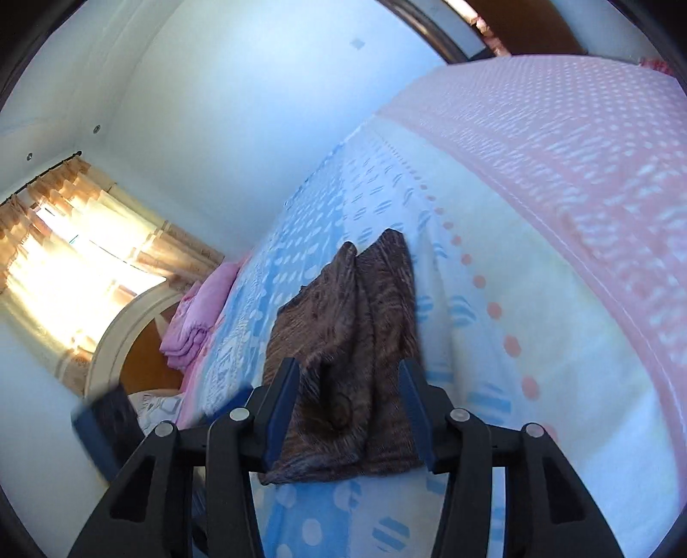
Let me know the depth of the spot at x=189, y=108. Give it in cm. 151.7
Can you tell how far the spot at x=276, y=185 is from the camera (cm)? 210.3
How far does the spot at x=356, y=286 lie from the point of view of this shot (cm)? 28.2
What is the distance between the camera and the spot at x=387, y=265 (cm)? 28.1
